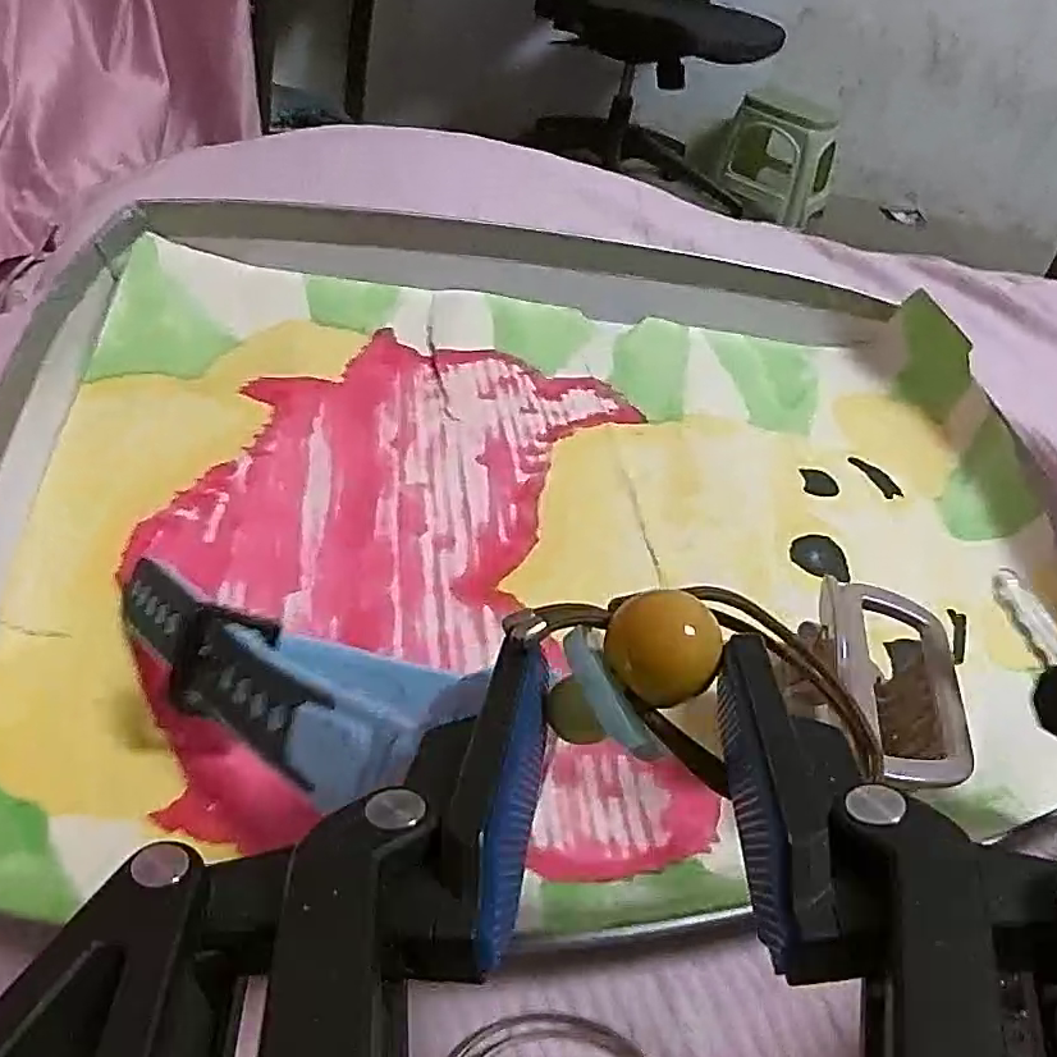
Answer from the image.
Which side of the light-blue watch seen at (338, 695), right or left, should a spoon go if it must sit between the light-blue watch seen at (338, 695) and the yellow bead seen at (660, 646) in the picture?
=> right
A puck slides from the light-blue watch seen at (338, 695) horizontally toward the left border of the image. Will it go over the image's central vertical line?
=> no
